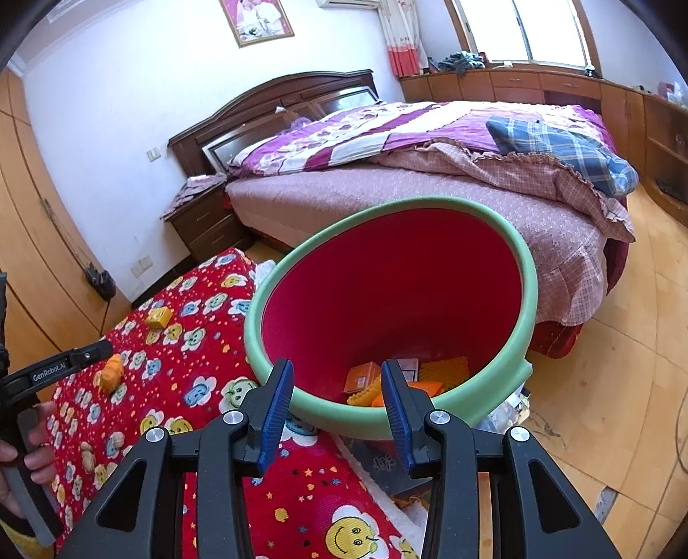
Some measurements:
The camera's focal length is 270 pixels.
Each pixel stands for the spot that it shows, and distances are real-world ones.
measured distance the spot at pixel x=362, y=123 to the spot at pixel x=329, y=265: 1670mm
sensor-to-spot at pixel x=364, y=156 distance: 887mm
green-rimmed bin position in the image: x=527, y=297
